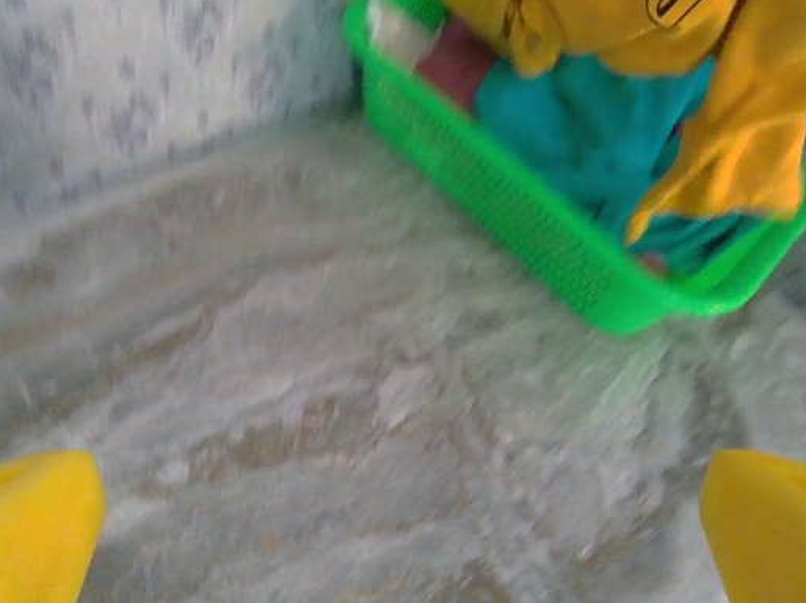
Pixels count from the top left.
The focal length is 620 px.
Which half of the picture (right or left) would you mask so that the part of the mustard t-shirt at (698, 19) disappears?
right

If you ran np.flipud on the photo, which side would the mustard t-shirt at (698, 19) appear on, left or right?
right

